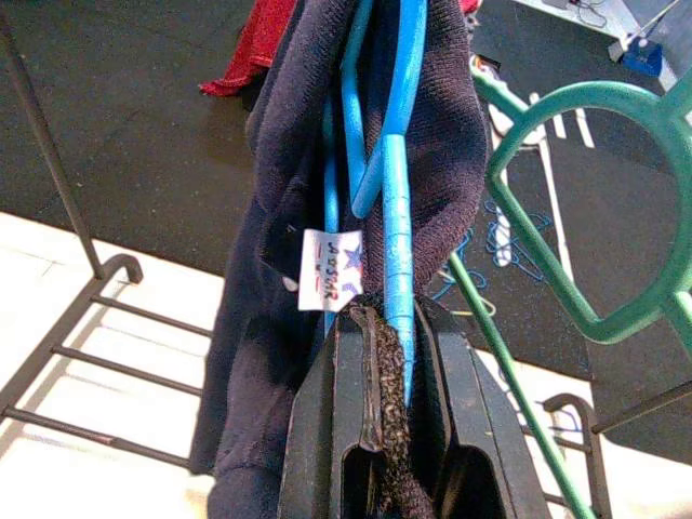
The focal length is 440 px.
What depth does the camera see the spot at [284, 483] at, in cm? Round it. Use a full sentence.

The spot at [284, 483] appears at a camera distance of 6 cm.

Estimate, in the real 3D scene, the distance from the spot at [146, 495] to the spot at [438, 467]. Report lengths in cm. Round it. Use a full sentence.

The spot at [146, 495] and the spot at [438, 467] are 82 cm apart.

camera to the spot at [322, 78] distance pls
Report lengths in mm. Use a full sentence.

The depth of the spot at [322, 78] is 148 mm.

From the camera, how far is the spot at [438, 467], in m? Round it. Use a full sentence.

Along the camera's viewing axis, the spot at [438, 467] is 0.07 m out.

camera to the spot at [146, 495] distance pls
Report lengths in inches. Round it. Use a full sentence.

The spot at [146, 495] sits 28 in from the camera.

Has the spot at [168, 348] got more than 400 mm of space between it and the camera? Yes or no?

yes

